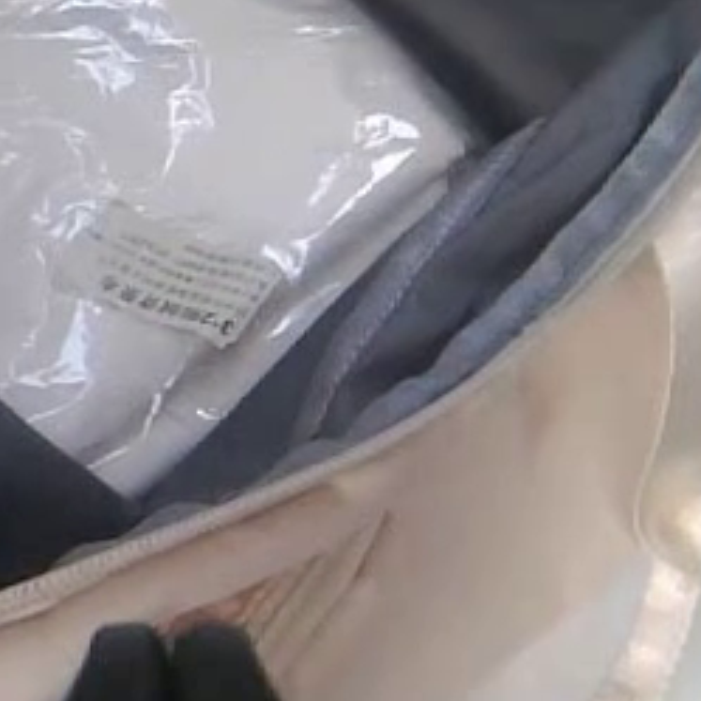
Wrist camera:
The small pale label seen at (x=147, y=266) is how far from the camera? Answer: 33 centimetres.
